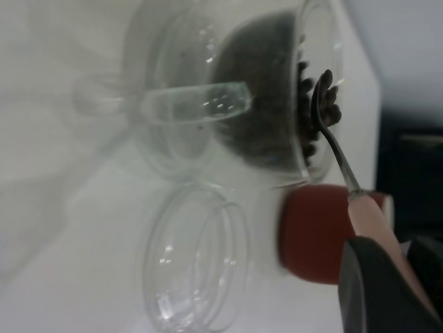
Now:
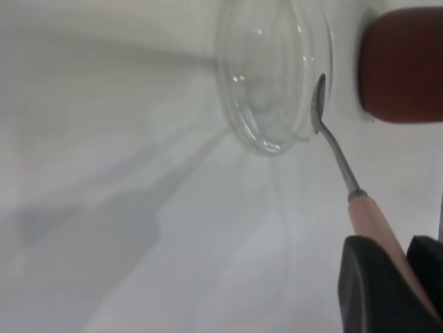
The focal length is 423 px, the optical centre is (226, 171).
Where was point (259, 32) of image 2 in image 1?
[189, 228]
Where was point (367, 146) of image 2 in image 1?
[288, 297]
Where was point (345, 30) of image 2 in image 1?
[268, 203]
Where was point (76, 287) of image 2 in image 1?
out of view
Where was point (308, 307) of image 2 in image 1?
out of view
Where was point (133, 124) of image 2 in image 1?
out of view
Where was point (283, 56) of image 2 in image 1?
[210, 242]
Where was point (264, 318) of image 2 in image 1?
out of view
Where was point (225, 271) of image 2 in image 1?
out of view
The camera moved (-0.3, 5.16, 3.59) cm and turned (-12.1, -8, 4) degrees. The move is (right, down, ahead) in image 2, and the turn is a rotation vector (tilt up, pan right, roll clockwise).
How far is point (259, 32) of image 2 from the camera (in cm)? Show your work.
Same point in image 1: (189, 228)
Lens distortion: small
Without the rotation = (189, 228) rotated by (12.1, 8, -4) degrees = (249, 139)
Shift in y = 139 − 32 = 107 px
Pixels from centre = 139 − 171 = -32 px
Depth = (focal length × move down − pixels from centre × move ahead) ÷ shift = (423 × 5.16 − (-32) × 3.59) ÷ 107 = (2182.68 − (-114.88)) ÷ 107 = 2297.56 ÷ 107 = 21.5 cm
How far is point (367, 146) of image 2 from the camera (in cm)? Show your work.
Same point in image 1: (288, 297)
Lens distortion: small
Without the rotation = (288, 297) rotated by (12.1, 8, -4) degrees = (352, 200)
Shift in y = 200 − 146 = 54 px
Pixels from centre = 200 − 171 = 29 px
Depth = (focal length × move down − pixels from centre × move ahead) ÷ shift = (423 × 5.16 − 29 × 3.59) ÷ 54 = (2182.68 − 104.11) ÷ 54 = 2078.57 ÷ 54 = 38.5 cm
